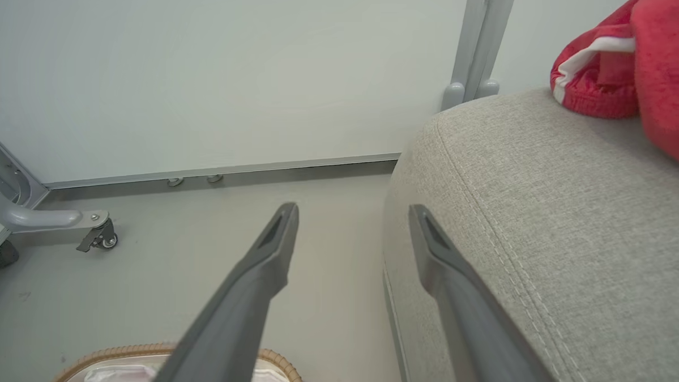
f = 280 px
Relative to point (437, 164), point (112, 115) is further back by 29.0 cm.
Relative to point (537, 170), point (312, 60) is further back by 30.3 cm.
Relative to point (284, 49), point (265, 203) is further back by 18.7 cm.
The camera is separated from point (414, 84) by 53.4 cm.
Point (312, 60) and point (112, 115) sit about 41.1 cm from each other.
The direct distance between point (284, 49) and point (414, 84) works out to 25.1 cm.
